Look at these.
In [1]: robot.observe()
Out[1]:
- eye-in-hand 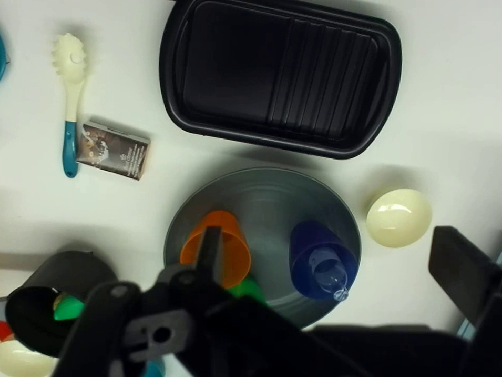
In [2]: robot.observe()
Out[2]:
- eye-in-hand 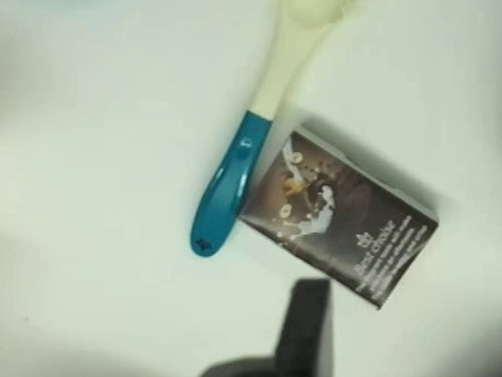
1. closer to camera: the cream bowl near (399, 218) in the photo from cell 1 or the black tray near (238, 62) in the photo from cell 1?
The black tray
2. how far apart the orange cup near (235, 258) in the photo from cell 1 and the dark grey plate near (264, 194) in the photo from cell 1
0.09m
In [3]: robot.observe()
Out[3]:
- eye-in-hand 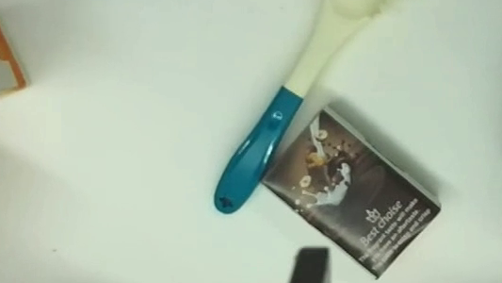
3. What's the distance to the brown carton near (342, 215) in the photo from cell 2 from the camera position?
0.35m
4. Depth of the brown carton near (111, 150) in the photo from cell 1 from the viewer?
0.44m
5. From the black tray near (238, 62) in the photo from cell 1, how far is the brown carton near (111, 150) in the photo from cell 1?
0.18m
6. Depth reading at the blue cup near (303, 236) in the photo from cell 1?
0.46m
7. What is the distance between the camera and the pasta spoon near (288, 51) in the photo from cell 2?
0.35m
